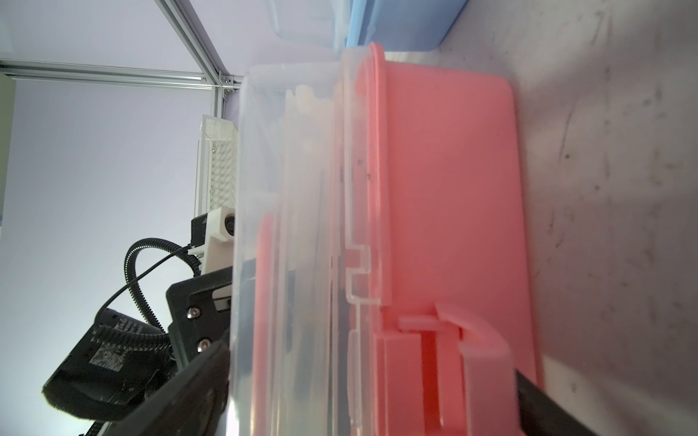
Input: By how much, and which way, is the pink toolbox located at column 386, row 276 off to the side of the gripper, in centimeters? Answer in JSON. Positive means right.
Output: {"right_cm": 1.4}
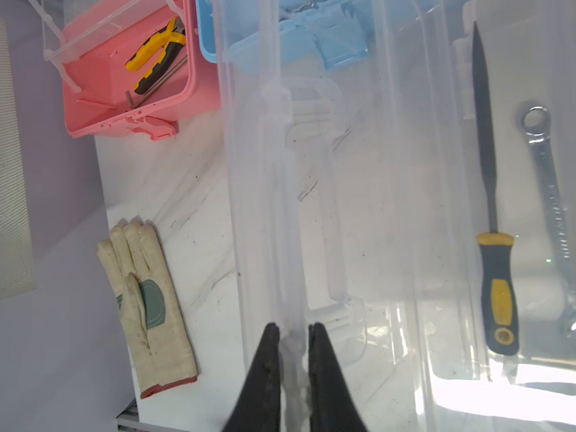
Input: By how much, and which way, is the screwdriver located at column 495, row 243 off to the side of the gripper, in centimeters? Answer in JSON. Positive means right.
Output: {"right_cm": 16.1}
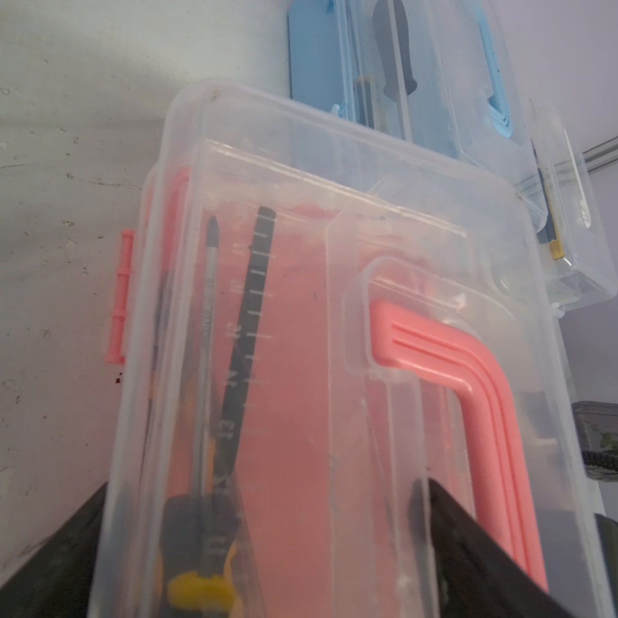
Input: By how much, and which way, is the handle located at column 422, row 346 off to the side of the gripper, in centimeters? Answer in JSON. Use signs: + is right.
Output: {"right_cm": 4.0}
